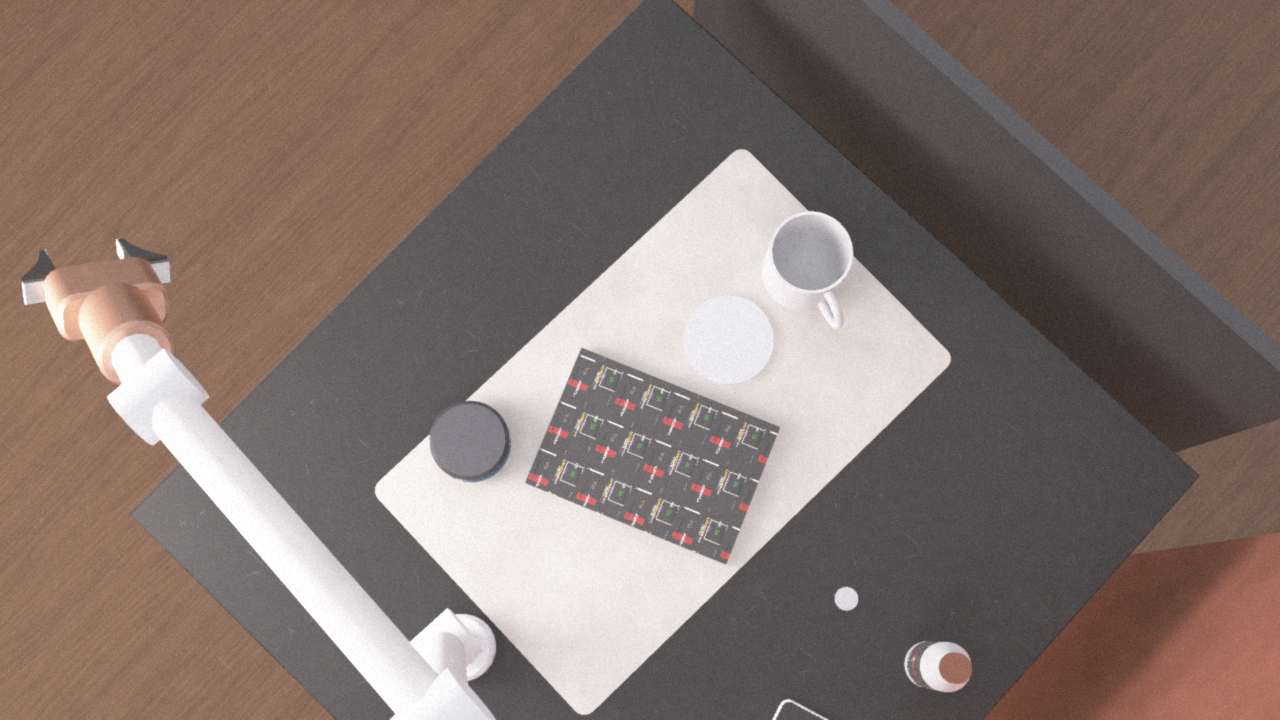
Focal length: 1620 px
What's the distance between the can @ x=470, y=441 and the coaster @ x=728, y=340? [meters] Round it. -> roughly 0.3 m
How far is the book @ x=653, y=455 away from the surface at x=462, y=639? [meters] Round it. -> roughly 0.3 m
What's the depth of the can @ x=470, y=441 in this frame? [meters] Round it. -> roughly 1.7 m
Distance of the mug @ x=808, y=264 relative to the surface at x=427, y=647? [meters] Round it. -> roughly 0.6 m
Order the book @ x=653, y=455 and the surface at x=462, y=639 by distance to the camera: which is closest? -> the surface at x=462, y=639
Using depth, how far is the surface at x=302, y=681 from the surface at x=500, y=694? [meters] Round it. -> roughly 0.2 m
The surface at x=427, y=647 vs the mug @ x=808, y=264: is the first one nearer the camera? Yes or no? -> yes
